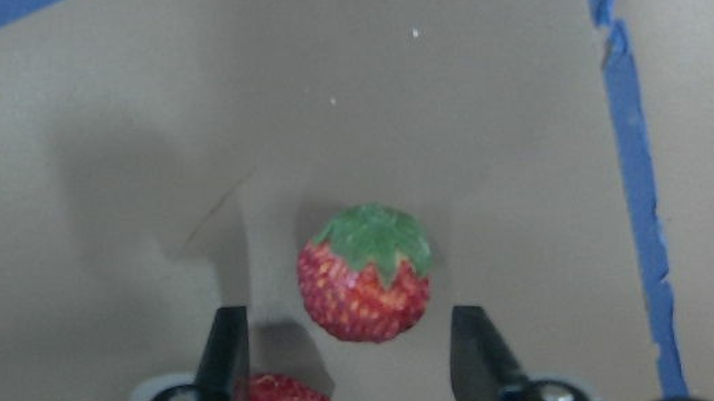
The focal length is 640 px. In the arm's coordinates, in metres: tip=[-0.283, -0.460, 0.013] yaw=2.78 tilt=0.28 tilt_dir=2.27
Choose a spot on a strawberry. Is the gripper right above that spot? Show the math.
Strawberry: at (364, 283)
Spot straight below the gripper: (335, 309)
Gap right in the picture ≈ -0.001 m
Gap up in the picture ≈ 0.023 m
Picture right, in the arm's axes = (cos(yaw), sin(yaw)) = (cos(2.78), sin(2.78)) = (-0.935, 0.354)
Picture up, in the arm's axes = (-sin(yaw), cos(yaw)) = (-0.354, -0.935)
Move = gap right * picture right + gap up * picture up = -0.001 * (-0.935, 0.354) + 0.023 * (-0.354, -0.935) = (-0.007, -0.022) m
Goal = tip + move = (-0.283, -0.460) + (-0.007, -0.022) = (-0.290, -0.482) m
Length of the move = sqrt((-0.007)^2 + (-0.022)^2) = 0.023 m
Lined up (within 0.02 m)? 0.023 >= 0.02, so no
